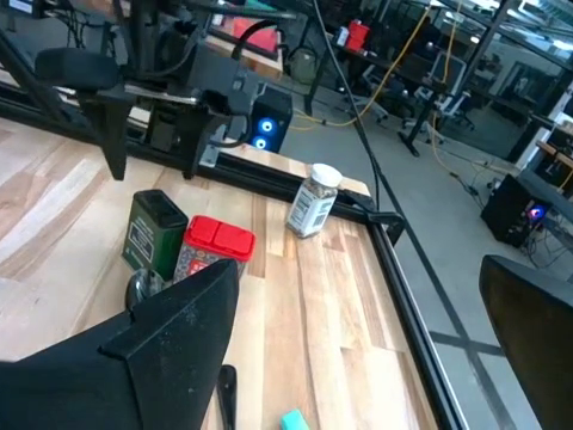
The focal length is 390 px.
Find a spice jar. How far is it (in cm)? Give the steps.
Location: (316, 192)
Edges: (297, 235), (330, 166)
Size in the image = √((330 − 297)² + (235 − 166)²) = 76 px
Actual size ≈ 11.3 cm
Distance = focal length × actual size / size in the image = 390 × 11.3 / 76 = 58.0 cm
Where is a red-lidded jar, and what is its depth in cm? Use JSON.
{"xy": [216, 240], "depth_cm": 37.0}
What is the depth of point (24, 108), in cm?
54.2
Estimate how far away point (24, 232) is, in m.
0.39
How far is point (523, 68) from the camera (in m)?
4.79
